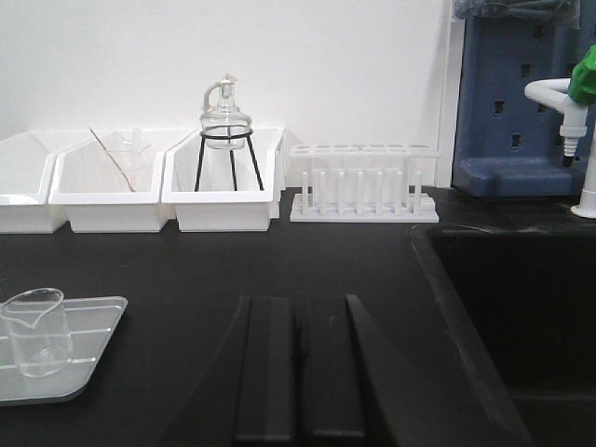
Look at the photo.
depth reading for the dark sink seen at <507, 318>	26 inches
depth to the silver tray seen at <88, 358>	16 inches
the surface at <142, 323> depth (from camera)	18 inches
